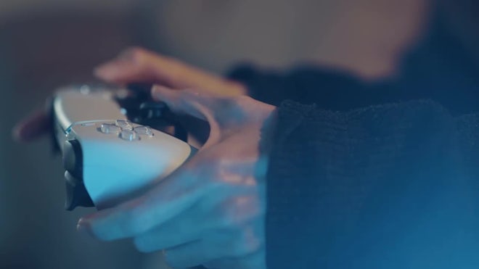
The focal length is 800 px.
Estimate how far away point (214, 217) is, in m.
0.350
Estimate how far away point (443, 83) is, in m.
0.513
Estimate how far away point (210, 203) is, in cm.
34.8
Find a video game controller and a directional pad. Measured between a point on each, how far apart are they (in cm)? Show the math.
Video game controller: at (112, 143), depth ≈ 35.6 cm
Directional pad: at (126, 130), depth ≈ 36.9 cm
Offset in the image plane ≈ 0.8 cm
Depth offset = 36.9 - 35.6 = 1.3 cm
Total distance = sqrt(offset in the image plane^2 + depth offset^2) = sqrt(0.8^2 + 1.3^2) = 1.5 cm
